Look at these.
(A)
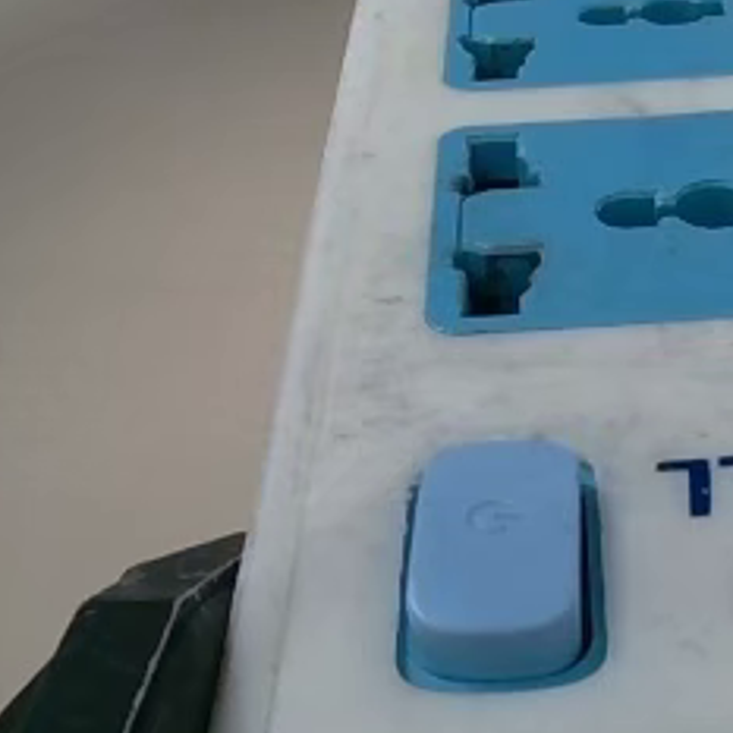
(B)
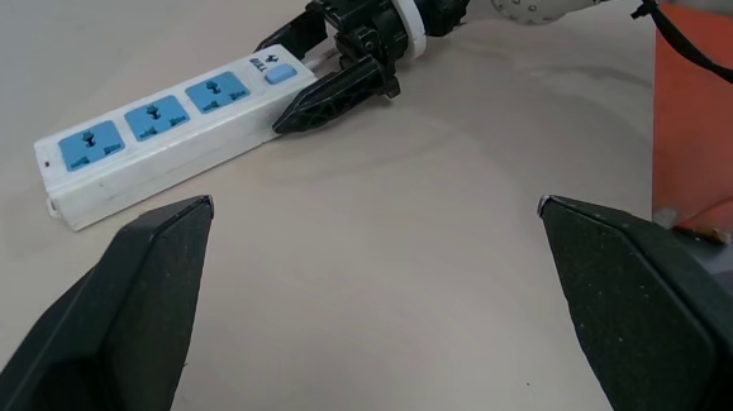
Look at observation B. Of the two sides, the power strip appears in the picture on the left.
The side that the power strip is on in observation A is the right.
